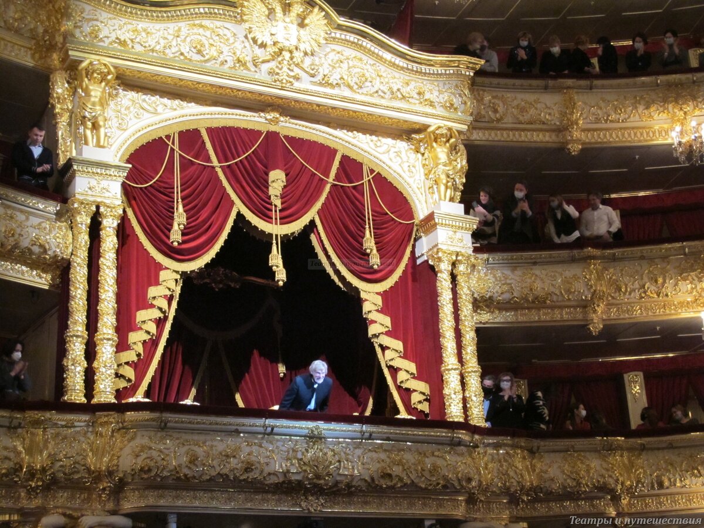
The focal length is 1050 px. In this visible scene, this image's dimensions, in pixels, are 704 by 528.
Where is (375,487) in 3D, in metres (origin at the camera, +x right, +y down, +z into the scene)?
(0.23, 2.18, 10.27)

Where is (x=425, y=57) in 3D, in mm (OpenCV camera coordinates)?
(901, -2530, 12844)

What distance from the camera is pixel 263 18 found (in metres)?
12.1

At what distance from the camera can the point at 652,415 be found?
45.4 ft

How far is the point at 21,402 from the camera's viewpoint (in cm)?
918

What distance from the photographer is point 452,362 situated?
11844mm

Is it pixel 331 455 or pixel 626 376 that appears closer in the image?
pixel 331 455

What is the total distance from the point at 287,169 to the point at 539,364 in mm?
5801

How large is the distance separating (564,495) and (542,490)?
34cm

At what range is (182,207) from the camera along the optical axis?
11102 mm

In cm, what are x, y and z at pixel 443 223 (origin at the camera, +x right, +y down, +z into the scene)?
(109, -48, 1244)

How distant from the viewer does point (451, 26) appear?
16.5 meters

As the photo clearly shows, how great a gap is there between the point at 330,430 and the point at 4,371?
3.15 m

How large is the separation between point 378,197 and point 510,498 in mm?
3765

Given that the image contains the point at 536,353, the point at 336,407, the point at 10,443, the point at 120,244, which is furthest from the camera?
the point at 536,353

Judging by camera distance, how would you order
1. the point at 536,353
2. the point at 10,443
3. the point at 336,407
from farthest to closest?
the point at 536,353 → the point at 336,407 → the point at 10,443

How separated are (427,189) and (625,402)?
5.11 m

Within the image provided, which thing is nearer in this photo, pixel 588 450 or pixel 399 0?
pixel 588 450

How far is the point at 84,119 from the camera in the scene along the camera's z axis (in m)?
10.9

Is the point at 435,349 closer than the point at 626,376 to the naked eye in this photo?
Yes

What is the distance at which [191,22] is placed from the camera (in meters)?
11.8

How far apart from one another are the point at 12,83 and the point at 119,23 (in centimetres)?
142

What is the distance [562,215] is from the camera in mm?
14531
